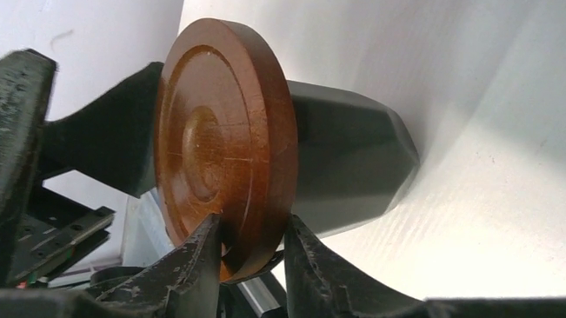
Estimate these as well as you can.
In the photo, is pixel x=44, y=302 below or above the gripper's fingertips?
below
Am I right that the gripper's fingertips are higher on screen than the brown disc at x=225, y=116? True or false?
false
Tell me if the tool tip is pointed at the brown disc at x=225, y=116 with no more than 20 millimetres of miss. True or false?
false
